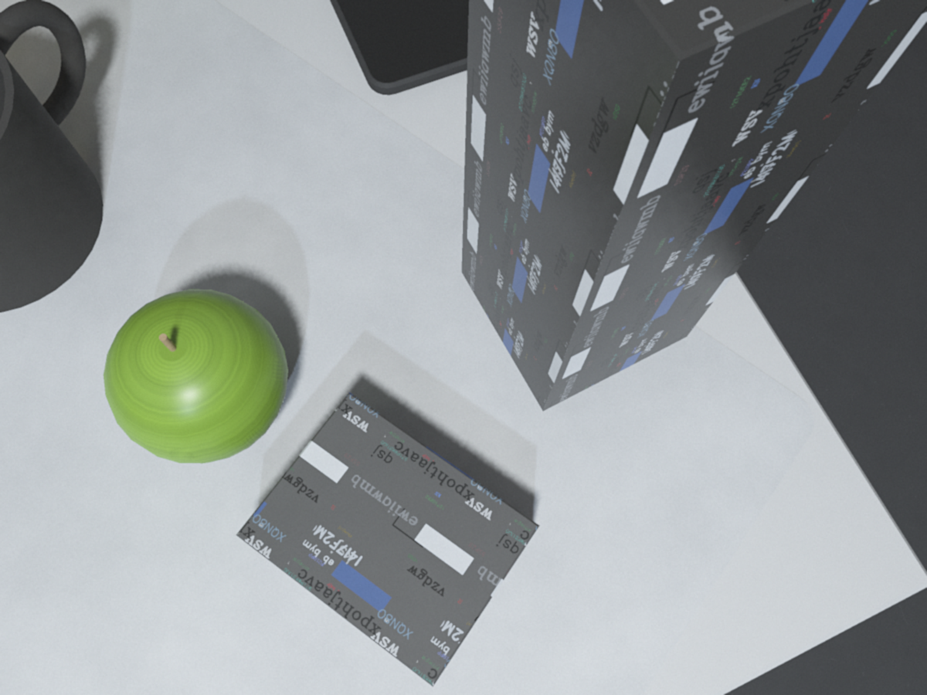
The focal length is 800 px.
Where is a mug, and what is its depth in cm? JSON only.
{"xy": [42, 167], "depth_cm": 30.3}
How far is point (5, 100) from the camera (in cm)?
28.3
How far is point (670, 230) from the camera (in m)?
0.205
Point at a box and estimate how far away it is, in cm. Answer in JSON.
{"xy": [389, 536], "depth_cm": 28.0}
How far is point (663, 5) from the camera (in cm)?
13.4
